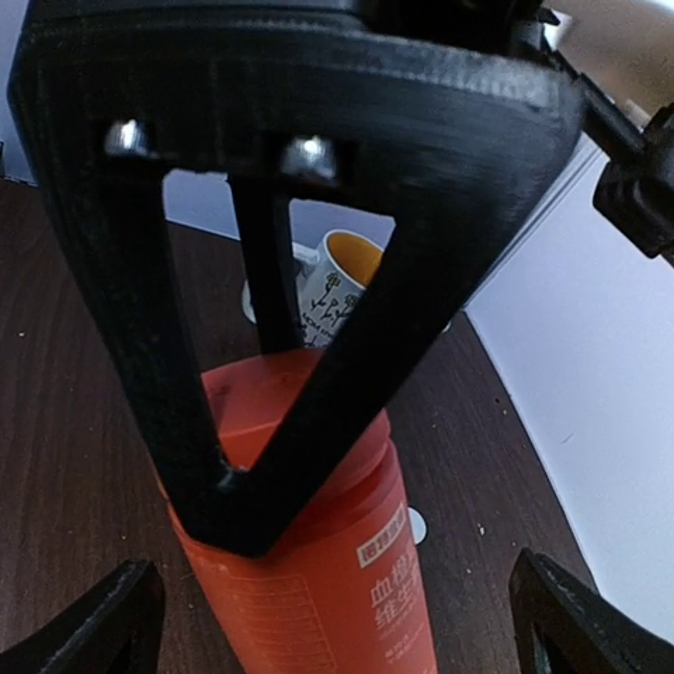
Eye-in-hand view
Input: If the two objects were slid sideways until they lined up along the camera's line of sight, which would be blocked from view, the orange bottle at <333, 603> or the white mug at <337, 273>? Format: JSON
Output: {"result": "the white mug"}
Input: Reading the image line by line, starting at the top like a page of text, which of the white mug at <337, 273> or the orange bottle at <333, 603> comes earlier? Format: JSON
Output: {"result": "the white mug"}
